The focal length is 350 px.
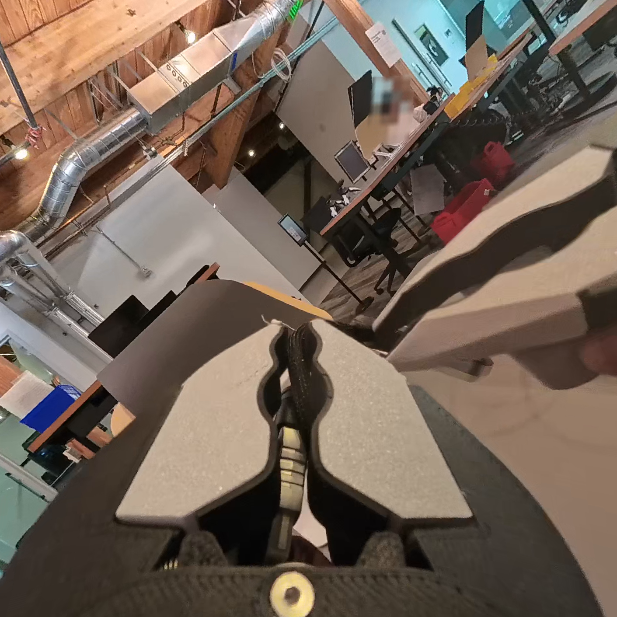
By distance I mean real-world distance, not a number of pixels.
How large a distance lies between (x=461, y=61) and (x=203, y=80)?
2.623m

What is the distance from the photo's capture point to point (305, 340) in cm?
12.1

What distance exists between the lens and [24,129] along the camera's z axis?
10.622 ft

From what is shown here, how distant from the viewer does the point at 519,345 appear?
11.2cm

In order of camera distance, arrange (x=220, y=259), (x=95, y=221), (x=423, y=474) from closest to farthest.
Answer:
(x=423, y=474) < (x=95, y=221) < (x=220, y=259)

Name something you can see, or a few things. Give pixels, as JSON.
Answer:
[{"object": "cable", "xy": [300, 364]}]

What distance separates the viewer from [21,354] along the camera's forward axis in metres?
3.655

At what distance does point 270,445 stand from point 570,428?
0.358 m

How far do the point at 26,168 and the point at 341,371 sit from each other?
481.8 centimetres

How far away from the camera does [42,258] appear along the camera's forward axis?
3.146m

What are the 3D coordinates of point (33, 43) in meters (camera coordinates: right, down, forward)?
(-2.083, -1.954, 2.871)

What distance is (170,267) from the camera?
475.7 cm

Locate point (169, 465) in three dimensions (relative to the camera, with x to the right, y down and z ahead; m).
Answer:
(-0.029, 0.033, 0.067)

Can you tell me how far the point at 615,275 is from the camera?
0.096 m

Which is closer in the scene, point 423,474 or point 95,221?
point 423,474

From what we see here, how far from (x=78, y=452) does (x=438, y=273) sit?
2947 millimetres

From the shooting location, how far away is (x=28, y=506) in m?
3.742
